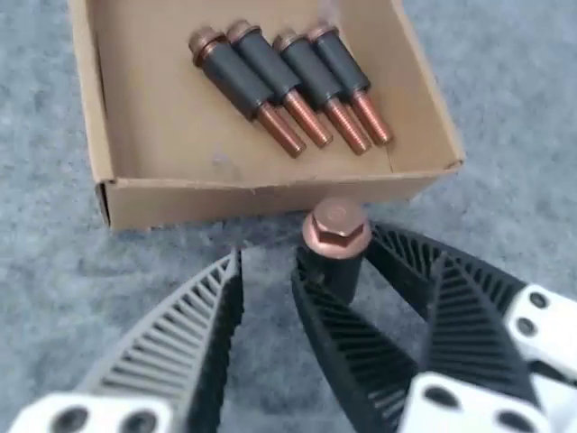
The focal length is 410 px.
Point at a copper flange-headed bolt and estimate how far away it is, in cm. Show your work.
Position in the image: (215, 56)
Edge pixels: (194, 33), (304, 149)
Apparent size = √((304 - 194)² + (149 - 33)²) = 160 px
Real size ≈ 7.8 cm
Distance = focal length · real size / apparent size = 410 · 7.8 / 160 = 20.0 cm
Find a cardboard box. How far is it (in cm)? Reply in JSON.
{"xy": [177, 157], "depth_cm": 18.7}
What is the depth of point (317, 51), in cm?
22.5
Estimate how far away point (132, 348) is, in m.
0.088
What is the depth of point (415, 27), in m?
0.289
